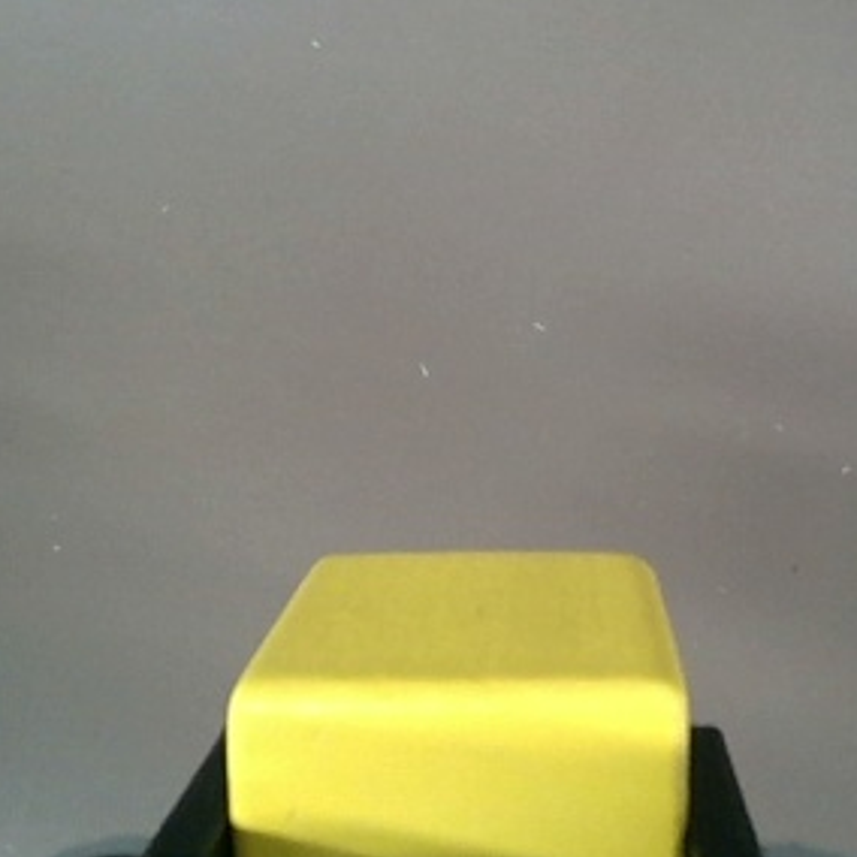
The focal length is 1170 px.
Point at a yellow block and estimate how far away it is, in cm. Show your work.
Pixel: (454, 722)
Endpoints: (233, 817), (683, 817)
Size in pixels = 683 - 233 = 450 px
Actual size ≈ 5.1 cm
Distance from the camera = focal length * actual size / size in pixels = 1170 * 5.1 / 450 = 13.3 cm
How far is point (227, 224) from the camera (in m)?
0.497
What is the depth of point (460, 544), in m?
0.536
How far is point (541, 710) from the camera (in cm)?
13.1
